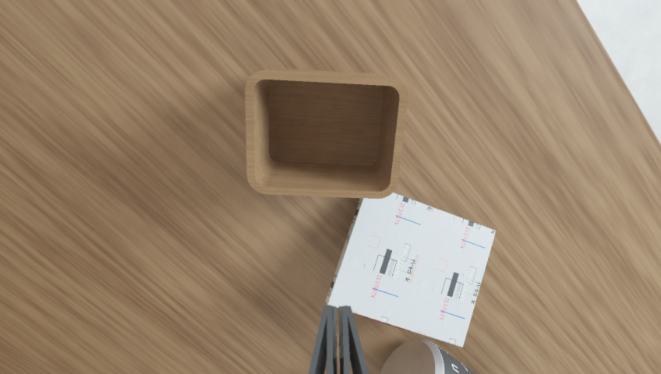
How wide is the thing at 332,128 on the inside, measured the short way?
59 millimeters
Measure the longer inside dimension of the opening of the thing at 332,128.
77 millimeters
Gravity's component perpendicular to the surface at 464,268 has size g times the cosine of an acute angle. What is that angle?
24°
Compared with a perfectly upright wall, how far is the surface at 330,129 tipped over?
90°
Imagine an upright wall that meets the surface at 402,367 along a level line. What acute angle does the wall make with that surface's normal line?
90°
